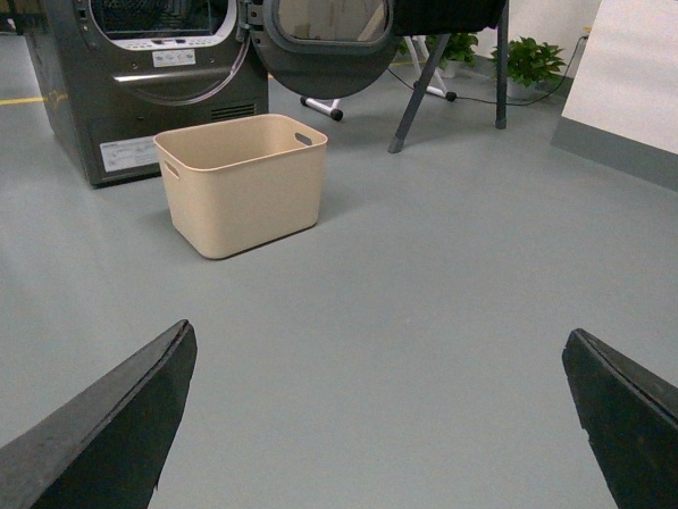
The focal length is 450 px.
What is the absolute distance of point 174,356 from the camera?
3.46 inches

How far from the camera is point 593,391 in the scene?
9.0 centimetres

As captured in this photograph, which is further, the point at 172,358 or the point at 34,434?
the point at 172,358

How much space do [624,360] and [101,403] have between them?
94 mm

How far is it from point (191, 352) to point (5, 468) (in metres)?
0.04

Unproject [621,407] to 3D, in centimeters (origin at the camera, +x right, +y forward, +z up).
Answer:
(5.2, 8.3, -2.8)

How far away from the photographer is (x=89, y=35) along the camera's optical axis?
1.11 meters

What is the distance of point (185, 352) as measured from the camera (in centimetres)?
9.5

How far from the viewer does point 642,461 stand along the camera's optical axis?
78 millimetres

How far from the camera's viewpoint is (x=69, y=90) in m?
1.14

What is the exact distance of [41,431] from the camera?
67mm

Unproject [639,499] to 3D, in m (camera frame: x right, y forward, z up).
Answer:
(0.053, 0.079, -0.043)

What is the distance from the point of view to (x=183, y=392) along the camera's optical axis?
9.5 cm

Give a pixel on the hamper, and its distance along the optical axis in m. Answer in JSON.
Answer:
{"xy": [243, 183], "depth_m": 1.001}

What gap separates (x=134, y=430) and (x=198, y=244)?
1.03 metres

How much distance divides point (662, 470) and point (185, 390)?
89mm
